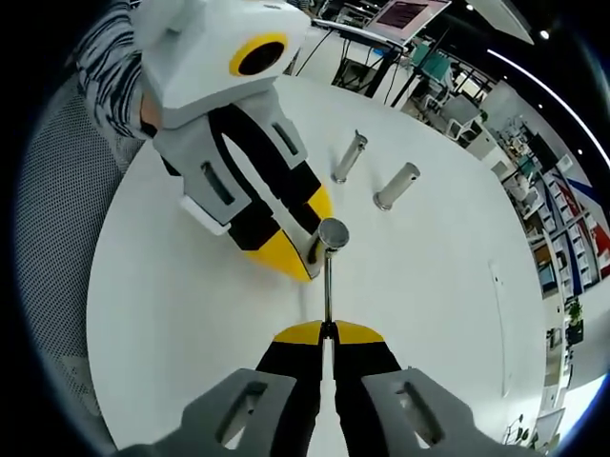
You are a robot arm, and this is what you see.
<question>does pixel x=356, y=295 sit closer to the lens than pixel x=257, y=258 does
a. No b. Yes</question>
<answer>a. No</answer>
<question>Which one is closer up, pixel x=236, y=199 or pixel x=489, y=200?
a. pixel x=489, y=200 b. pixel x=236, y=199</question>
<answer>b. pixel x=236, y=199</answer>
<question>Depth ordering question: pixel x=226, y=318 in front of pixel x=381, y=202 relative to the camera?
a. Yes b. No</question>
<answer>a. Yes</answer>
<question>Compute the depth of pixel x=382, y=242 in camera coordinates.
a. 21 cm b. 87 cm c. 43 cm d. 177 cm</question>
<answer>a. 21 cm</answer>
